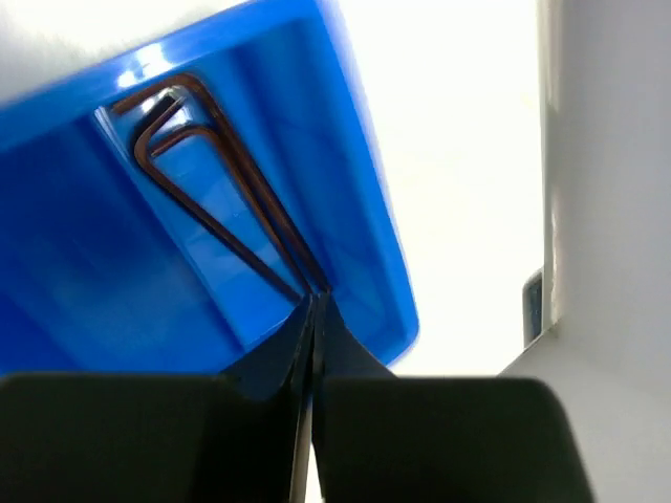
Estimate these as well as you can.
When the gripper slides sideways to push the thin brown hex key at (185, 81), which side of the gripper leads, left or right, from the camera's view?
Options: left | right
left

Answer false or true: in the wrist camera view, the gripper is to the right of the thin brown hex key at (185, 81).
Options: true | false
true

